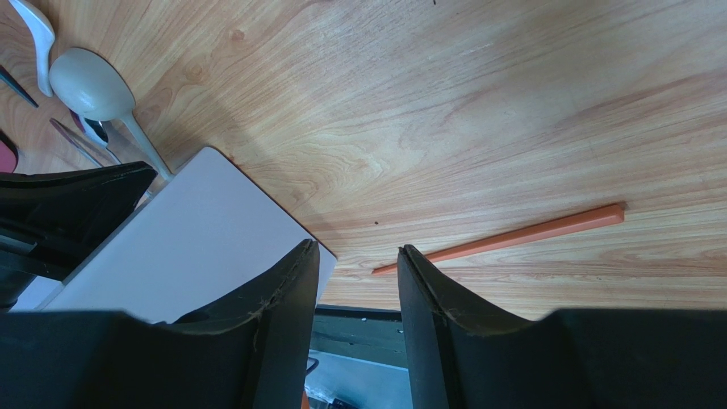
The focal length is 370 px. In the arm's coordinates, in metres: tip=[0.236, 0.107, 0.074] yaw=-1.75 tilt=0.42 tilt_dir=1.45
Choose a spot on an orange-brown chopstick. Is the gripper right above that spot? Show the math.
Orange-brown chopstick: pixel (604, 216)
Where the gripper would land: (408, 146)
Offset right in the image ≈ 0.093 m
Offset up in the image ≈ -0.004 m
Image right, in the arm's axes = (cos(yaw), sin(yaw)) = (cos(-1.75), sin(-1.75)) = (-0.178, -0.984)
Image up, in the arm's axes = (-sin(yaw), cos(yaw)) = (0.984, -0.178)
Move = offset right · image right + offset up · image up = 0.093 · (-0.178, -0.984) + (-0.004) · (0.984, -0.178) = (-0.020, -0.091) m
Target = tip + move = (0.236, 0.107) + (-0.020, -0.091) = (0.216, 0.016) m
Distance to move = √((-0.020)² + (-0.091)²) = 0.093 m
Lined up (within 0.02 m)? 0.093 ≥ 0.02, so no
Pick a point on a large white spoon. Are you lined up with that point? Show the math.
Large white spoon: pixel (92, 90)
Where the gripper would land: (408, 146)
Offset right in the image ≈ -0.204 m
Offset up in the image ≈ -0.006 m, ignoring height (the point only appears above the landing spot because of the viewpoint)
Image right, in the arm's axes = (cos(yaw), sin(yaw)) = (cos(-1.75), sin(-1.75)) = (-0.178, -0.984)
Image up, in the arm's axes = (-sin(yaw), cos(yaw)) = (0.984, -0.178)
Move = offset right · image right + offset up · image up = -0.204 · (-0.178, -0.984) + (-0.006) · (0.984, -0.178) = (0.030, 0.202) m
Target = tip + move = (0.236, 0.107) + (0.030, 0.202) = (0.266, 0.309) m
Distance to move = √(0.030² + 0.202²) = 0.204 m
Lined up (within 0.02 m)? 0.204 ≥ 0.02, so no
